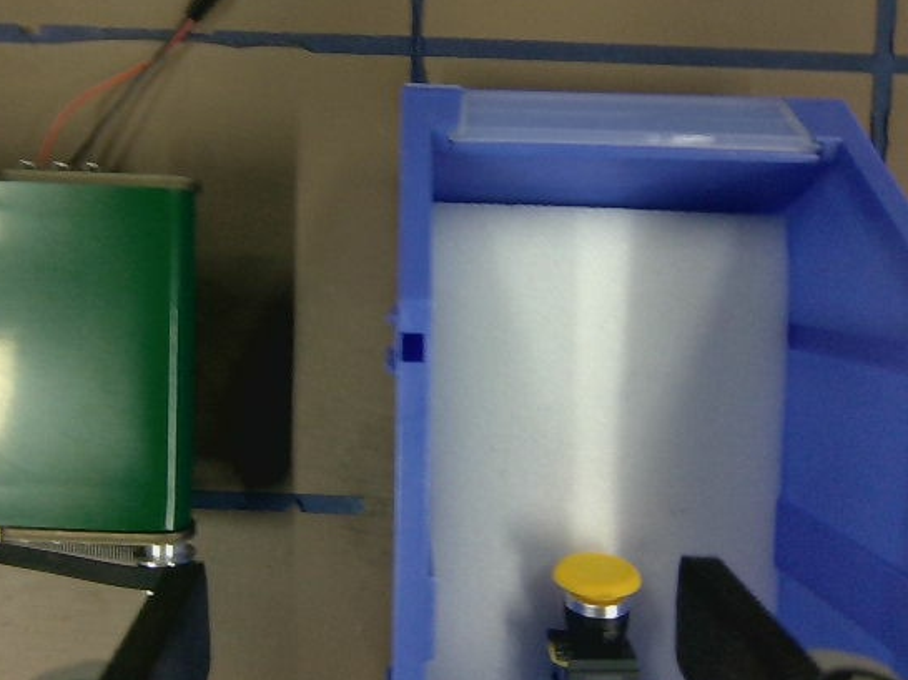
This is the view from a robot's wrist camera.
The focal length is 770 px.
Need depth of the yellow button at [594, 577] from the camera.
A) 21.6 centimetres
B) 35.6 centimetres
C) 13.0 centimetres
B
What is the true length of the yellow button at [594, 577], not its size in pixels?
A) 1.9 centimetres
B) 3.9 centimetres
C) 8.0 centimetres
B
